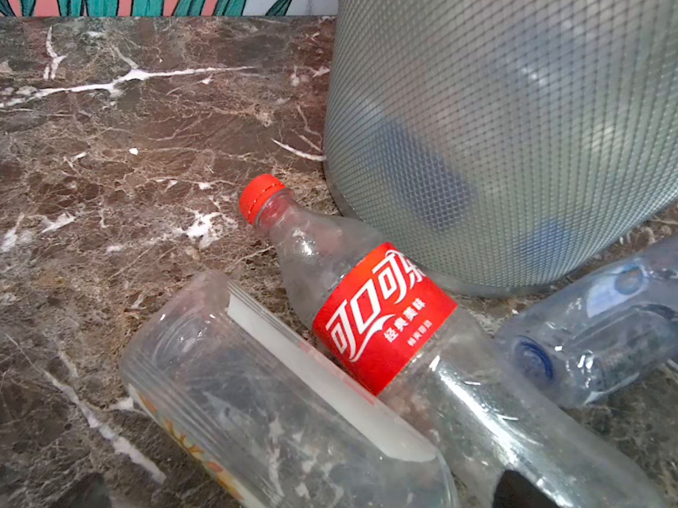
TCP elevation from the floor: 11.1 centimetres
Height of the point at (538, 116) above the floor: 12.2 centimetres
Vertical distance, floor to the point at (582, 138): 11.9 centimetres
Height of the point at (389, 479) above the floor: 6.0 centimetres
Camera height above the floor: 21.7 centimetres
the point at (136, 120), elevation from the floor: 0.0 centimetres
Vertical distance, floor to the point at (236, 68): 0.0 centimetres
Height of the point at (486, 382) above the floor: 5.6 centimetres
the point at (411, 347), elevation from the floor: 5.8 centimetres
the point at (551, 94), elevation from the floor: 13.1 centimetres
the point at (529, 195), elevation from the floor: 8.3 centimetres
